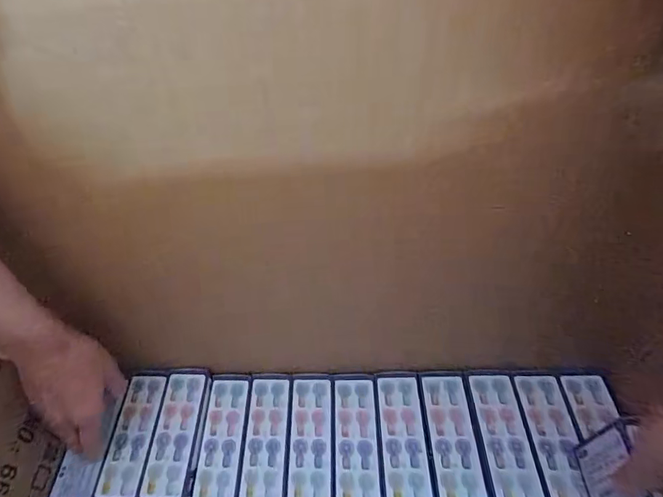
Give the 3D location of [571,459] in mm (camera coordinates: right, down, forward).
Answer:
(218, 195, 406)

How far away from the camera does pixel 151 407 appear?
43.2cm

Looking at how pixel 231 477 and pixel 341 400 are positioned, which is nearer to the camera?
pixel 231 477

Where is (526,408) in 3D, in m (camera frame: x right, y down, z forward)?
(0.192, 0.161, 0.438)

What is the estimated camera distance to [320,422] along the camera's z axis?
0.436m

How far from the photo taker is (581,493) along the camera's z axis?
38.7cm

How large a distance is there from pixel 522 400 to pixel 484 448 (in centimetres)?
6.6

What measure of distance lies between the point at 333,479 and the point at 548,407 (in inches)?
8.87

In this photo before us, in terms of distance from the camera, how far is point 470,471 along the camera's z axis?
0.400 metres

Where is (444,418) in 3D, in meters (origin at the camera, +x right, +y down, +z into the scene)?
(0.111, 0.171, 0.430)

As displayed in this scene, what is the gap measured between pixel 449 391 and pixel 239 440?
22.3cm

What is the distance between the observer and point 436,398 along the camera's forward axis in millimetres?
443

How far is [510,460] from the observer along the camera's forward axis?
0.407 metres

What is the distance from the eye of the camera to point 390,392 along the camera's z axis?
1.476ft

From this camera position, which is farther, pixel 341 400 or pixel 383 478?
pixel 341 400

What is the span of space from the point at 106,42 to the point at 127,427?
0.385 meters

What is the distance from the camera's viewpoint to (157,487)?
1.260 ft

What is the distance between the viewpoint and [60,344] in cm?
31.8

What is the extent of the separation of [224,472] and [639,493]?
0.342 meters

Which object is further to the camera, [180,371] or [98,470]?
[180,371]

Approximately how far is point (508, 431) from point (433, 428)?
7.2 centimetres
